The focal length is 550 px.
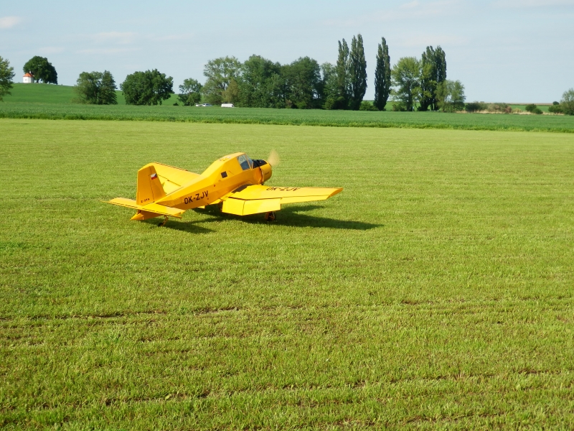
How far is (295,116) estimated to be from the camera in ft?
213

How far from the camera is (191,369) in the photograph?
5043 mm

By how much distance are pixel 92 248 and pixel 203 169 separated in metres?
10.0

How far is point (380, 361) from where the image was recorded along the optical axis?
5270mm

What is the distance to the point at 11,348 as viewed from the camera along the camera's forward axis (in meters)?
5.32

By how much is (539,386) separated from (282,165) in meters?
15.4

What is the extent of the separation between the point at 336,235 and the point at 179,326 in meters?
4.85

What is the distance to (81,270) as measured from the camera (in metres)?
7.75

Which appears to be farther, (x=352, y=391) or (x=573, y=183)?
(x=573, y=183)

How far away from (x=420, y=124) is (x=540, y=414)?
5170cm

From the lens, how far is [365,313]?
6.46 m

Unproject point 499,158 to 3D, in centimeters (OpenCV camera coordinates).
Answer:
(923, -247, 2388)

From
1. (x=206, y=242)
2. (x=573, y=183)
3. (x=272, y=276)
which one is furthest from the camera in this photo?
(x=573, y=183)

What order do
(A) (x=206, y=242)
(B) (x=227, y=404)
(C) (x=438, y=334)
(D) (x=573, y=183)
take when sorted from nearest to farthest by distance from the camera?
(B) (x=227, y=404), (C) (x=438, y=334), (A) (x=206, y=242), (D) (x=573, y=183)

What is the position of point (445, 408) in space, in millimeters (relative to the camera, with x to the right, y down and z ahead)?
(1296, 1578, 4508)

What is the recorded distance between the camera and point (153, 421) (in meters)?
4.26

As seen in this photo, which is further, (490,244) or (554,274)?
(490,244)

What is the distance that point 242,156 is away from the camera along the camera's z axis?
12.4 metres

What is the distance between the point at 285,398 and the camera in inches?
181

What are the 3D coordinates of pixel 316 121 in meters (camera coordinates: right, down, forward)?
(2.92, -9.26, 54.03)

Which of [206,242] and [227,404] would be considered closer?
[227,404]

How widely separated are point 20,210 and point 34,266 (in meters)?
4.18

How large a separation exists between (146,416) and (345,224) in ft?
24.3
